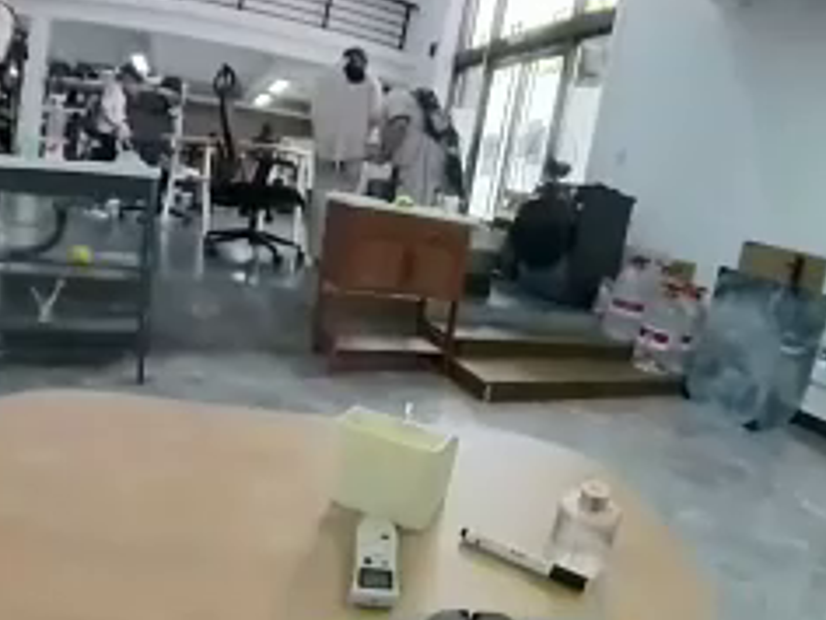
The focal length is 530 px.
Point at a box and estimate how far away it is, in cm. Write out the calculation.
Location: (397, 467)
Edges: (341, 453), (444, 488)
Size in pixels = √((444 - 341)² + (488 - 453)²) = 109 px
Physical size ≈ 11.7 cm
Distance = focal length × physical size / size in pixels = 530 × 11.7 / 109 = 56.9 cm
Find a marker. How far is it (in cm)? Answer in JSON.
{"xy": [491, 548], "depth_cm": 55.3}
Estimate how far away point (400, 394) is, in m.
2.238
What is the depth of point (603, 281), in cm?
354.8
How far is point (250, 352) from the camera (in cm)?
237.3
